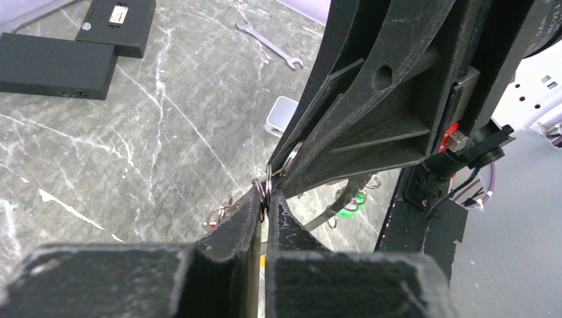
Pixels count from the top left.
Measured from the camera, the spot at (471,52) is 4.3 inches away.
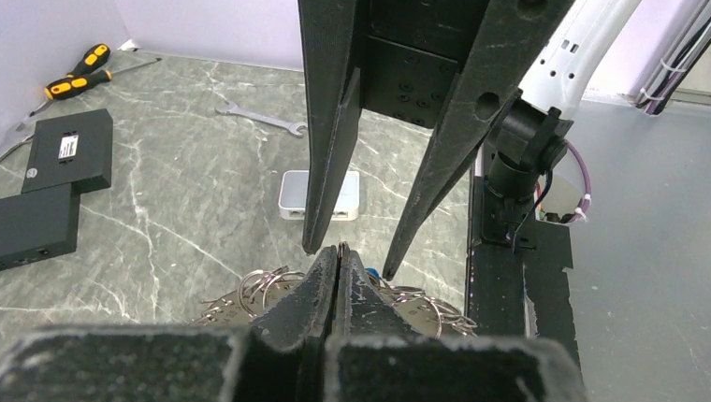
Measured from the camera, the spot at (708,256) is 19.6 inches away.
